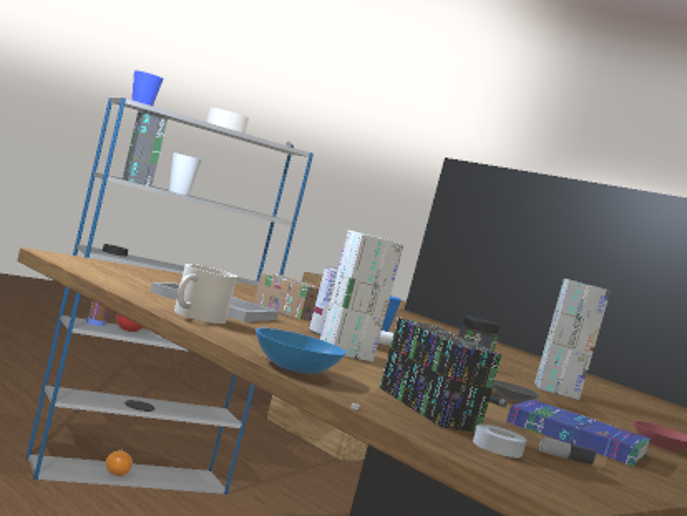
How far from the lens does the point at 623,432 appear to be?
1206mm

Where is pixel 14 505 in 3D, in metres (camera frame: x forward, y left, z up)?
(2.121, 0.810, -0.609)

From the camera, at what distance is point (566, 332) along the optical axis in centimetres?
158.4

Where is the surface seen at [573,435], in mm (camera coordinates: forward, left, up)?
(1145, -304, -235)

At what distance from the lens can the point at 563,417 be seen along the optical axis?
1.202 m

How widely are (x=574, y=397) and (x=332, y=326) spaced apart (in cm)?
49.6

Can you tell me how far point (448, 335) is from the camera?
3.684 ft

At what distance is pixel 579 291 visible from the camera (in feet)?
5.184

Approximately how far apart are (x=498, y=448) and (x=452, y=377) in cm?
10.6

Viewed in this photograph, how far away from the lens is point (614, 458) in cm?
111.9

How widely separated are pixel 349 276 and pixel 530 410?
365mm

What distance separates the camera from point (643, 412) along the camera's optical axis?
164.3 centimetres

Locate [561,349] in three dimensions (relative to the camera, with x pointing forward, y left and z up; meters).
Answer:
(1.585, -0.398, -0.167)

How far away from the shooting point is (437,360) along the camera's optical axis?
107.9 centimetres

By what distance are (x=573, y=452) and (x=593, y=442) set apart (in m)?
0.105

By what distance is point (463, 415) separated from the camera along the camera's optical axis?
1.054 meters
